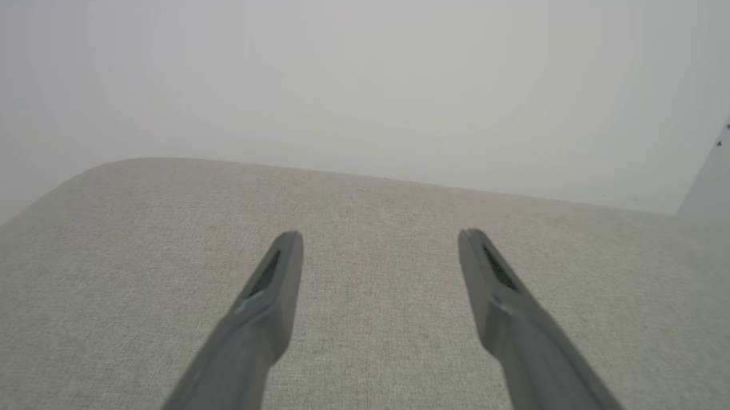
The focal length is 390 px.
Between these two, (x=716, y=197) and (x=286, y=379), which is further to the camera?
(x=716, y=197)

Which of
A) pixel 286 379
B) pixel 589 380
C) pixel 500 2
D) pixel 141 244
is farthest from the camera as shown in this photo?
pixel 500 2

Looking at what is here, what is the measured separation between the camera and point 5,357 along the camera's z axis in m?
0.246

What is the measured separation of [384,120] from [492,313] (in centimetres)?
61.6

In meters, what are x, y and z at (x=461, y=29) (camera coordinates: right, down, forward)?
(0.154, -0.278, 0.600)

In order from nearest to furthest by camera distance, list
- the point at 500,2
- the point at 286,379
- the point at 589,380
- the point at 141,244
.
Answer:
the point at 589,380
the point at 286,379
the point at 141,244
the point at 500,2

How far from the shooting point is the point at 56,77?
0.621 metres

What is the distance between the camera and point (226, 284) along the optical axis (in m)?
0.313

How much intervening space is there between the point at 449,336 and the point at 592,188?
2.025 feet

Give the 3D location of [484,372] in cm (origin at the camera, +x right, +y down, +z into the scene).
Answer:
(8.0, 11.1, 26.2)

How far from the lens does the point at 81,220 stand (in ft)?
1.269

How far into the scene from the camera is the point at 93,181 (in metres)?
0.465

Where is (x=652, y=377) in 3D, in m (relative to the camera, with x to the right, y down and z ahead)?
(0.206, 0.124, 0.273)

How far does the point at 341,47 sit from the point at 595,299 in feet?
1.622

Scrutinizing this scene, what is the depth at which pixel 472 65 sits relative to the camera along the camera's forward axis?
2.063 ft

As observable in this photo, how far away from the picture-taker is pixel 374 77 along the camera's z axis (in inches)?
25.04

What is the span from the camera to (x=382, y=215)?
42.5 centimetres

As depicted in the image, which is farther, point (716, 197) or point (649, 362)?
point (716, 197)

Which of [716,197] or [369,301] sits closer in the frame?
[369,301]

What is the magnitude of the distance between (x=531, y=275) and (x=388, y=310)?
5.70 inches

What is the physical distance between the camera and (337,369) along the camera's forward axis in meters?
0.255

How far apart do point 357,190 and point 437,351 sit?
0.246 metres

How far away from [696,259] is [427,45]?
18.17 inches
